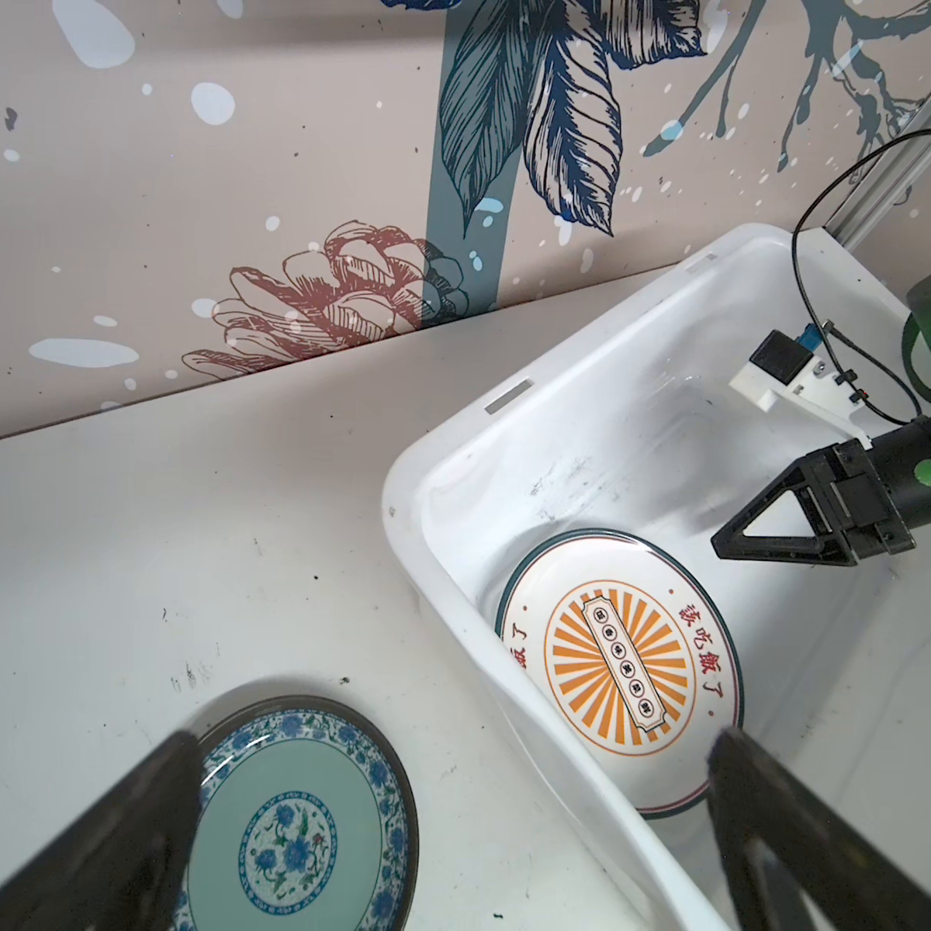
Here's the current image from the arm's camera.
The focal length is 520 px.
Query: Tell me how much farther the gripper must advance to line up with the teal plate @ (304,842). Tell me briefly.
Result: About 4.6 inches, forward only.
Query: find the forward offset of the plastic bin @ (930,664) from the fingertips along the approach axis
Tell me briefly.
Result: Approximately 7.7 inches.
Query: To point the jaws dead-on at the teal plate, how much should they move horizontally and vertically in the end effector's frame? Answer in a sentence.
Result: Jog 3.3 inches to the left and 9.3 inches down.
Query: does the gripper need to shift right to line up with the plastic bin
Yes or no?
Result: yes
